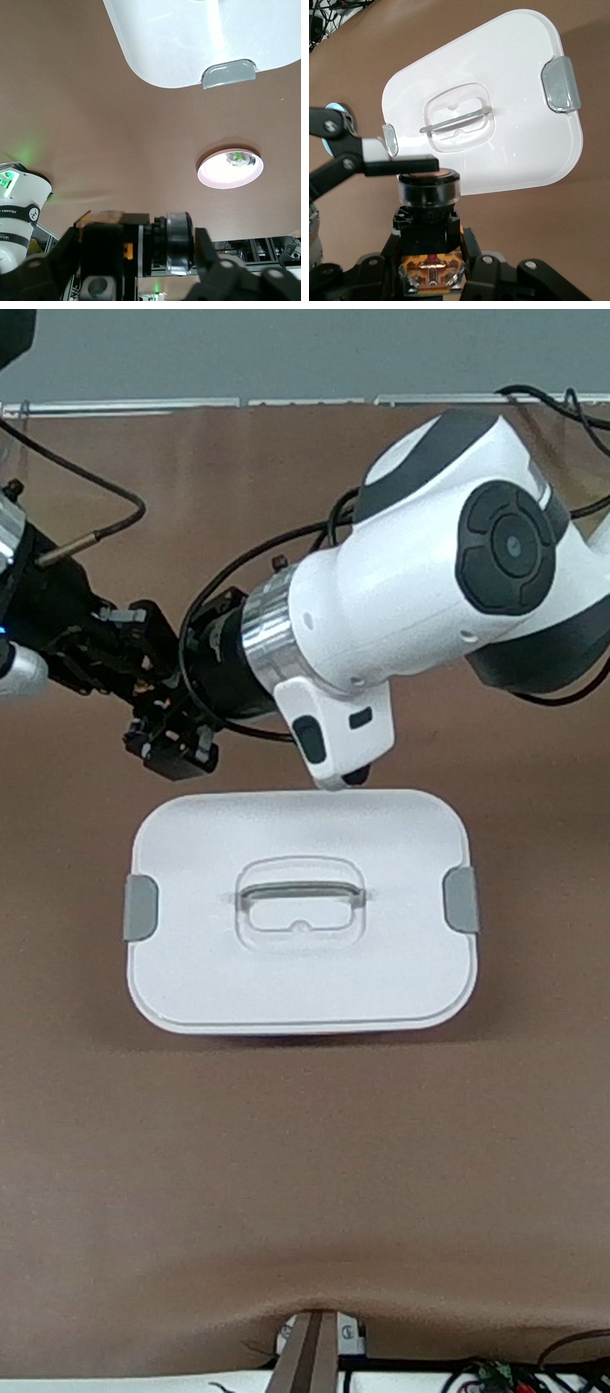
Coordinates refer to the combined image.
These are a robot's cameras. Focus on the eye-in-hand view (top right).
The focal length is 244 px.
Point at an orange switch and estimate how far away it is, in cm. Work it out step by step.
Location: (430, 188)
Edges: (400, 234), (461, 230)
Size in pixels = sqrt((461 - 400)**2 + (234 - 230)**2) = 61 px
Real size ~ 3.3 cm
Depth = focal length * real size / size in pixels = 244 * 3.3 / 61 = 13.2 cm
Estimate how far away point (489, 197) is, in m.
0.528
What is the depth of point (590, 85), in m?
0.404
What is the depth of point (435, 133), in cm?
40.6
